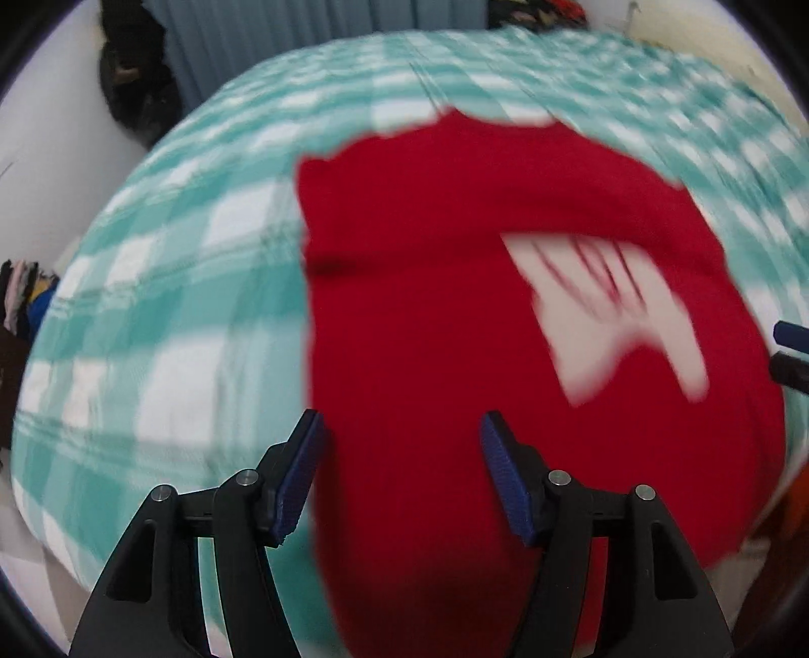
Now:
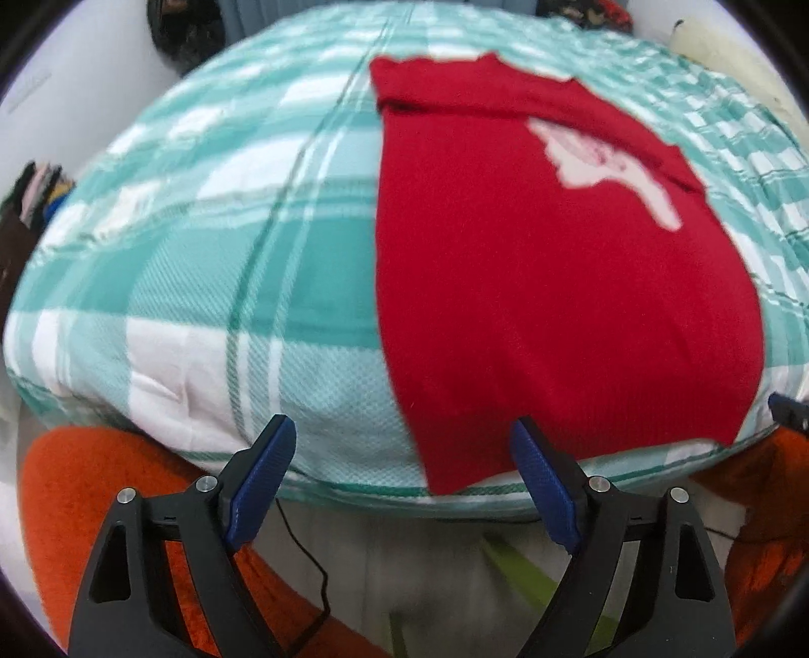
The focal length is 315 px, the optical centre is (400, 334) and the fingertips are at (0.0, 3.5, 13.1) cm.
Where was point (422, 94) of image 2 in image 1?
[367, 225]
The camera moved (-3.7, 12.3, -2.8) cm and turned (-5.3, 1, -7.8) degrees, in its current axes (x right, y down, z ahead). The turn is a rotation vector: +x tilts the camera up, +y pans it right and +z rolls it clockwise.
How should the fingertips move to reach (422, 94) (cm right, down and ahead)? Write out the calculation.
In image 1: (367, 225)
Lens distortion: too large to triangulate
Depth ≈ 22.2 cm
Right of the camera ≈ 2.0 cm
Down from the camera ≈ -21.6 cm
Offset = (right, down, depth) - fingertips = (2.0, -21.6, 22.2) - (0.0, 3.5, 13.1) = (2.0, -25.1, 9.1) cm
Between the fingers? no
